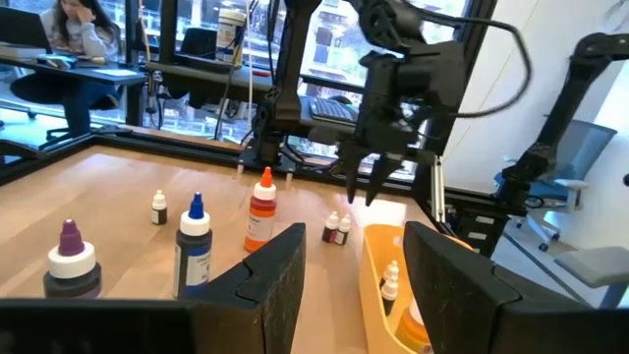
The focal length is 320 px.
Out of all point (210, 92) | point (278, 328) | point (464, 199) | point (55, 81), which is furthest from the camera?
point (55, 81)

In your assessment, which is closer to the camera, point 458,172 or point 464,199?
point 464,199

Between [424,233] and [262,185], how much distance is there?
1.106ft

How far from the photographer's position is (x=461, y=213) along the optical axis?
771 mm

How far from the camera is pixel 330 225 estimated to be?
0.50 meters

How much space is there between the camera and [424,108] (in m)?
0.41

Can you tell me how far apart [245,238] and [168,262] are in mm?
113

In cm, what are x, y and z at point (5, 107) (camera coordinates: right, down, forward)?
(-291.3, -67.9, 294.8)

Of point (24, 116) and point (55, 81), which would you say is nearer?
point (55, 81)

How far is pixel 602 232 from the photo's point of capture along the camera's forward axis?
2.32 metres

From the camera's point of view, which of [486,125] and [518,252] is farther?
[486,125]

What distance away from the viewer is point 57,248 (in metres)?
0.23

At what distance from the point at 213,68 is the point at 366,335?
3.196 feet

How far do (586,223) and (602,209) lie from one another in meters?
0.16

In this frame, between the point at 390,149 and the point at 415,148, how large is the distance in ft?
0.11

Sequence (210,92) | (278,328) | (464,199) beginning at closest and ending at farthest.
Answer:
(278,328), (464,199), (210,92)

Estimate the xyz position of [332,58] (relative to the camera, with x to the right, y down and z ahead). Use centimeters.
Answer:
(15.3, -121.8, 317.8)

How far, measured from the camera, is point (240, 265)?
72mm

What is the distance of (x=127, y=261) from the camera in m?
0.38

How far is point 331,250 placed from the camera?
19.23 inches

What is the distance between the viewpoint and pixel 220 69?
104.8cm

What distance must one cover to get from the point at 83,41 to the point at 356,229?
256.1 cm

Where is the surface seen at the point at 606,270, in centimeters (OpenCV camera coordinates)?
(51.1, 16.0, 55.6)
